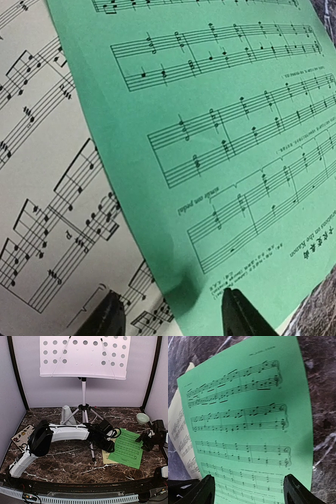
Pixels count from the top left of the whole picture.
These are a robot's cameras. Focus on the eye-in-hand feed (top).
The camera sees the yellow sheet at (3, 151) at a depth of 8.4 cm.
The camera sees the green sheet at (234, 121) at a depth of 12.3 cm.
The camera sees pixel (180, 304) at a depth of 10.6 cm.
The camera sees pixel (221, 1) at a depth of 12.8 cm.
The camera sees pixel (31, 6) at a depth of 8.9 cm.
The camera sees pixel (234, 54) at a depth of 12.7 cm.
